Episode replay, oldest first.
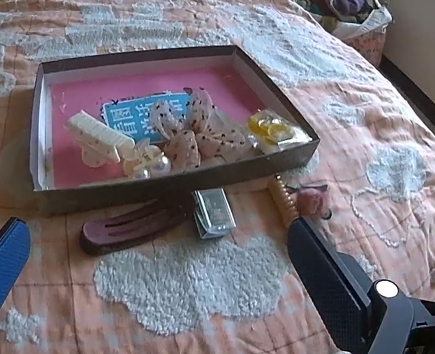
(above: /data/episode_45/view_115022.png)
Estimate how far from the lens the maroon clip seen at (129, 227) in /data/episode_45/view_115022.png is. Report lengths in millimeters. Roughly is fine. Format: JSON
{"answer_mm": 271}
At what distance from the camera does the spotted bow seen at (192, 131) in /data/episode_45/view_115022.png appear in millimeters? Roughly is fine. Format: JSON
{"answer_mm": 332}
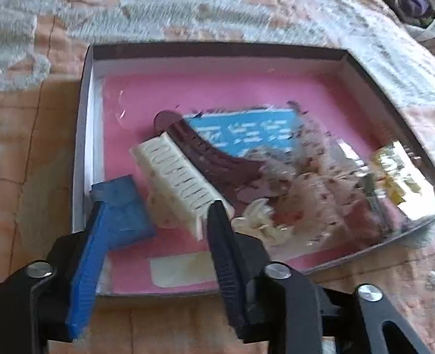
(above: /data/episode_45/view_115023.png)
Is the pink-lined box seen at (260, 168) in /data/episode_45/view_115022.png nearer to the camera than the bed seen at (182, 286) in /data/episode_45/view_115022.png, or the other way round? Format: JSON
{"answer": "bed"}
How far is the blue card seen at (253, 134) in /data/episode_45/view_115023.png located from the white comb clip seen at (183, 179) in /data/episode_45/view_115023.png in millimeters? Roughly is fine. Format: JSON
{"answer_mm": 105}
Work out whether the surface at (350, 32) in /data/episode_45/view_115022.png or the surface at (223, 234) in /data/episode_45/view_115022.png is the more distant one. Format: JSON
{"answer": "surface at (350, 32) in /data/episode_45/view_115022.png"}
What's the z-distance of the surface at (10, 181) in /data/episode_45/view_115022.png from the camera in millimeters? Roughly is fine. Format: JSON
{"answer_mm": 274}
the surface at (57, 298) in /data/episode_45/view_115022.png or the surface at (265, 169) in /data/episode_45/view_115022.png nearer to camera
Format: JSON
{"answer": "surface at (57, 298) in /data/episode_45/view_115022.png"}
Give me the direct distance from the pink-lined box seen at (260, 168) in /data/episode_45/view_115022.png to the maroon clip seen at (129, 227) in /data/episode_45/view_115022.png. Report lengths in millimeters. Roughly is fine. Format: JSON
{"answer_mm": 147}
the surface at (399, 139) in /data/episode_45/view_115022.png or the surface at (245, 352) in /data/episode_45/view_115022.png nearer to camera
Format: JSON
{"answer": "surface at (245, 352) in /data/episode_45/view_115022.png"}
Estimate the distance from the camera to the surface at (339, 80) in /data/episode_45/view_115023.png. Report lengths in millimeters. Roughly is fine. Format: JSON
{"answer_mm": 359}
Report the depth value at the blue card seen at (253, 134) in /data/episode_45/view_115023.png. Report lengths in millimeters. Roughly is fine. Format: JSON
{"answer_mm": 274}
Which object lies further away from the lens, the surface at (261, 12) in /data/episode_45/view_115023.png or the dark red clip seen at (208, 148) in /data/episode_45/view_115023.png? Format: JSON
{"answer": "surface at (261, 12) in /data/episode_45/view_115023.png"}
